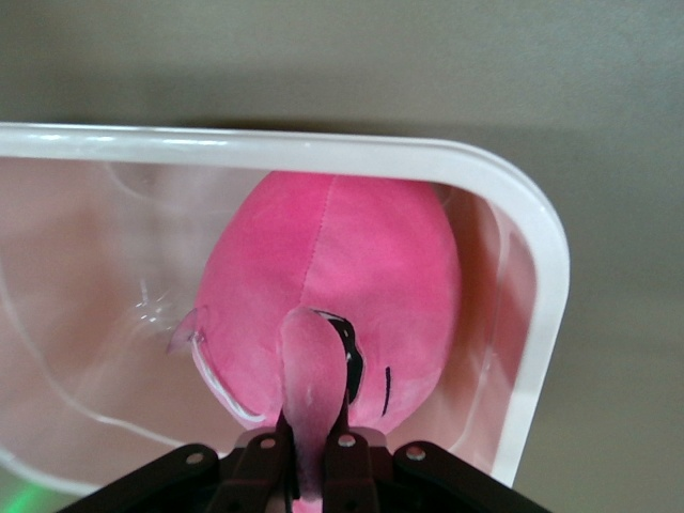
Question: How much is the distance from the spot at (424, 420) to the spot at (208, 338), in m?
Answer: Best guess: 0.182 m.

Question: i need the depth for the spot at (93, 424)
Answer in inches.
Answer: About 12.0 in from the camera.

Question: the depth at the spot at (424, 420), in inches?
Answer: 11.4 in from the camera.

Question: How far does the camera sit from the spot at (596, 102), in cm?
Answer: Maybe 25.3 cm.

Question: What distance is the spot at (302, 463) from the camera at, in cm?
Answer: The camera is 11.8 cm from the spot at (302, 463).

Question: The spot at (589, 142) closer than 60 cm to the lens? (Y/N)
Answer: Y

